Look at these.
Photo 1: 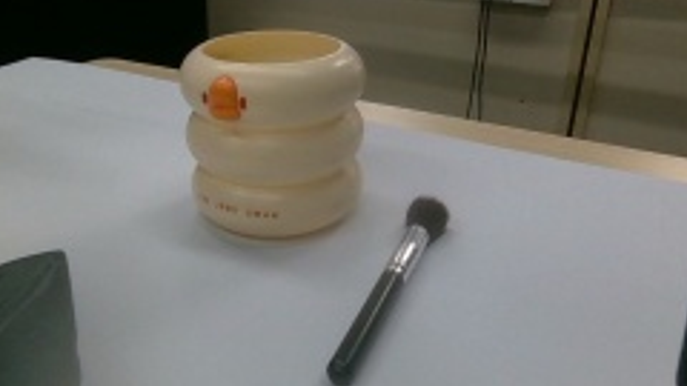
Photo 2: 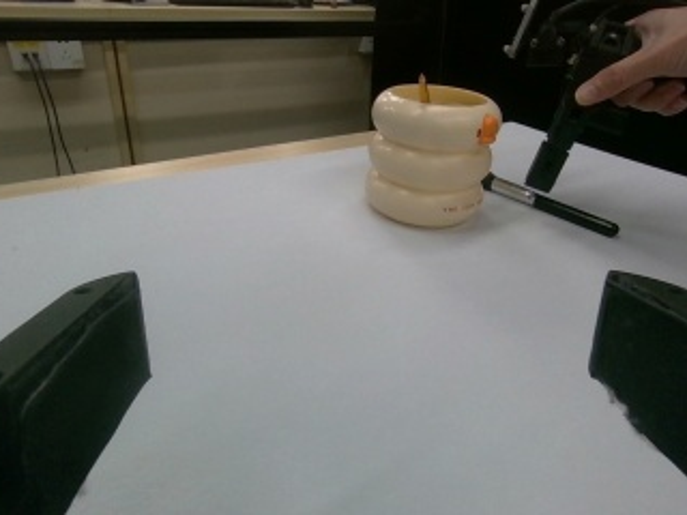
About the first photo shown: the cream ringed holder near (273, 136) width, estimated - 9.7 cm
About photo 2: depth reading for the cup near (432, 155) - 35.4 cm
